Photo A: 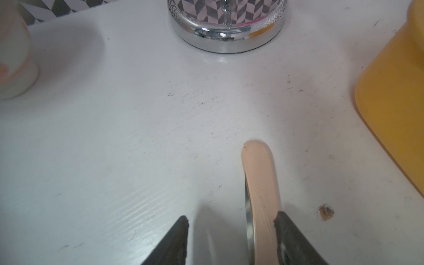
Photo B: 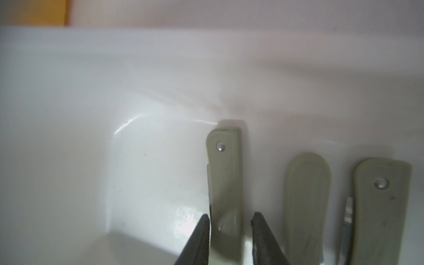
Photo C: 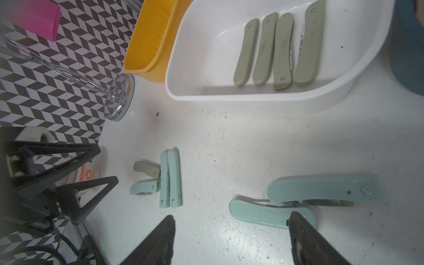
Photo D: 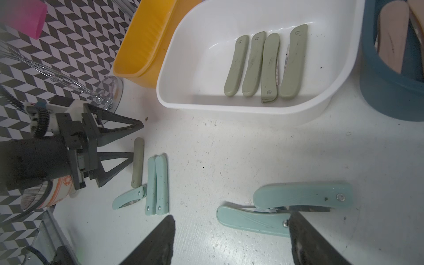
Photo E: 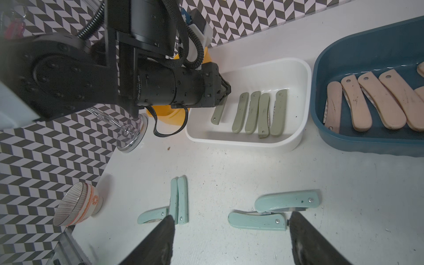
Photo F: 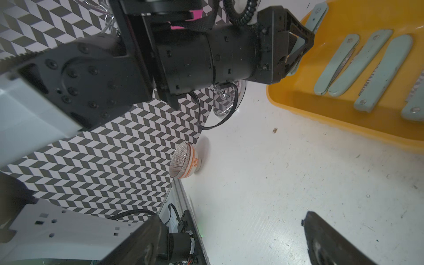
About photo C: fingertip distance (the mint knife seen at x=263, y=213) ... 9.1 cm.
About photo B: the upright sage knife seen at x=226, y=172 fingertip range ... 3.1 cm.
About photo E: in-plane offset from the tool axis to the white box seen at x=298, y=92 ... 15.3 cm right, then 2.9 cm up.
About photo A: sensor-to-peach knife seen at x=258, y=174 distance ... 11.3 cm.
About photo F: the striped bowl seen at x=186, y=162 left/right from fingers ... 10.5 cm left.
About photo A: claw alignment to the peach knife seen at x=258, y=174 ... 2.7 cm right, then 1.3 cm up.
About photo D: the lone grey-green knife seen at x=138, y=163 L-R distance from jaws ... 17.0 cm left.
